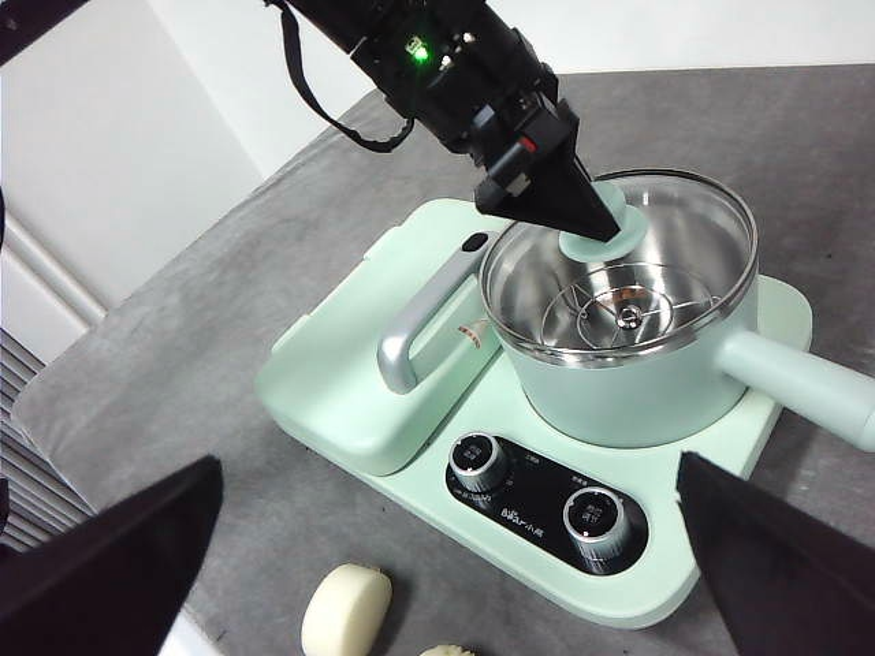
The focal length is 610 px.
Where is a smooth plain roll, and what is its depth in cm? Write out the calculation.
Position in the image: (345, 610)
Edge pixels: (310, 599), (380, 627)
Apparent size = √((380 - 310)² + (627 - 599)²) = 75 px
True size ≈ 4.8 cm
Depth = focal length · true size / apparent size = 610 · 4.8 / 75 = 39.0 cm
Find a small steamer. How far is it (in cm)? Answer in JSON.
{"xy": [615, 376], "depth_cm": 32.5}
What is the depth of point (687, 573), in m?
0.314
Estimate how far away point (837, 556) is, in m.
0.082
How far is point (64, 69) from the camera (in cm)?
126.6
